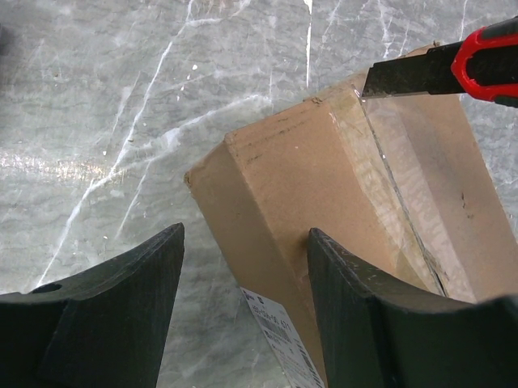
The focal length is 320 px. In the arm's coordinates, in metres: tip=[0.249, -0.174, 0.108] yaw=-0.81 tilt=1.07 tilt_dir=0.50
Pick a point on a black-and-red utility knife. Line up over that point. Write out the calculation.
Black-and-red utility knife: pixel (477, 66)
Going straight down, the gripper lands at: (196, 234)
Error right in the picture ≈ 0.066 m
Error up in the picture ≈ 0.065 m
Picture right, in the arm's axes = (cos(yaw), sin(yaw)) = (cos(-0.81), sin(-0.81)) = (0.689, -0.724)
Picture up, in the arm's axes = (-sin(yaw), cos(yaw)) = (0.724, 0.689)
Move = error right * picture right + error up * picture up = 0.066 * (0.689, -0.724) + 0.065 * (0.724, 0.689) = (0.093, -0.003) m
Target = tip + move = (0.249, -0.174) + (0.093, -0.003) = (0.342, -0.177) m
Distance to move = sqrt(0.093^2 + (-0.003)^2) = 0.093 m
Lined up before moving (within 0.02 m)? 0.093 >= 0.02, so no
